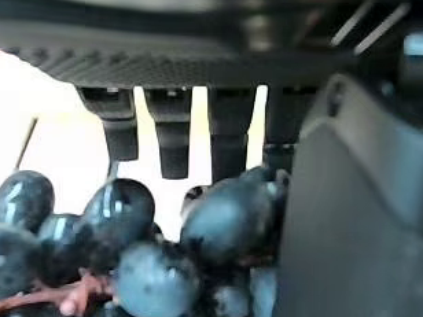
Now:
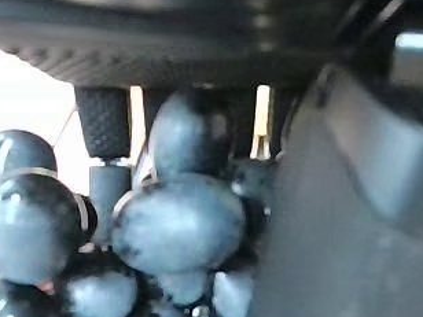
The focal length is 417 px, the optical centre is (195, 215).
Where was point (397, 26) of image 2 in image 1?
on the gripper
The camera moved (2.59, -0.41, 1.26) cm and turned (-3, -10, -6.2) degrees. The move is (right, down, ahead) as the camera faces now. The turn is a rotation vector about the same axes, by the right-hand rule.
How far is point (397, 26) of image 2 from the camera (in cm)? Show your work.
Match in image 1: it moves with the camera, so can't triangulate
Estimated depth ~ 5.2 cm
